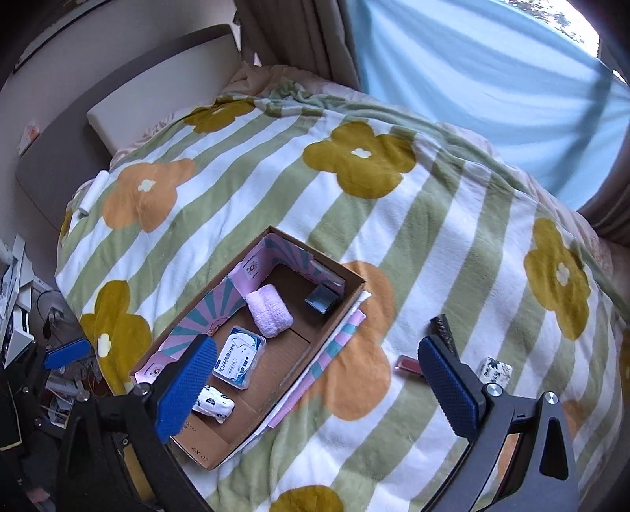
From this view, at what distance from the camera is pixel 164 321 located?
37.0cm

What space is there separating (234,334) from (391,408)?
0.849 ft

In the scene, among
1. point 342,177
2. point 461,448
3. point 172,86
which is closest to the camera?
point 461,448

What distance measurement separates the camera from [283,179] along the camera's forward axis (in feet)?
1.591

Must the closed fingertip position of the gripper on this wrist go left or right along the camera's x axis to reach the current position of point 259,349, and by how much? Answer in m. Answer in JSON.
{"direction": "left", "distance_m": 0.080}

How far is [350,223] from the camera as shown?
0.437m

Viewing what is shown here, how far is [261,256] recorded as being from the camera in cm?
36.4

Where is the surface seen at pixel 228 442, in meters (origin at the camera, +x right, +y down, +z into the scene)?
(-0.126, 0.259, 0.271)

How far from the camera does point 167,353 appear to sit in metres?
0.274

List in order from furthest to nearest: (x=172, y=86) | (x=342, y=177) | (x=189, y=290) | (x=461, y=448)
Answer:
(x=172, y=86), (x=342, y=177), (x=189, y=290), (x=461, y=448)

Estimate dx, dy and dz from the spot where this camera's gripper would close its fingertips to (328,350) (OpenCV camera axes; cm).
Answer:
(1.9, 8.2, 20.4)

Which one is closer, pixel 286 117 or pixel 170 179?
pixel 170 179

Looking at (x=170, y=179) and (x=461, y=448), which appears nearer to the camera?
(x=461, y=448)

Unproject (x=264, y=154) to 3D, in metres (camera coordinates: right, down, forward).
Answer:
(-0.122, -0.277, 0.534)

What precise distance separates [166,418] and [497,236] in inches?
21.73

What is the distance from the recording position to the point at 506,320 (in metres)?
0.316

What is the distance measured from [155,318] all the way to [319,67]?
3.227ft

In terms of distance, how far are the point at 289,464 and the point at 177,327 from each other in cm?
24.8

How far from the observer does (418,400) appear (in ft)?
0.988

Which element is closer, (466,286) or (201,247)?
(466,286)

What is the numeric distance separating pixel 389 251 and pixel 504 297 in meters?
0.237

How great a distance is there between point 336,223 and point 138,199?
478 mm

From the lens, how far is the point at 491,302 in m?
0.336

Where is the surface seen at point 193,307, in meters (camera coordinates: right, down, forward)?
(-0.161, 0.053, 0.292)

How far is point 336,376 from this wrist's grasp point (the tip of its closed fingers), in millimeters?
236

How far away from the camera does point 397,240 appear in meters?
0.419

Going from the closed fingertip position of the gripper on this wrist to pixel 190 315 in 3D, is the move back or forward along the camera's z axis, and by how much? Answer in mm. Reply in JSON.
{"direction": "forward", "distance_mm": 165}
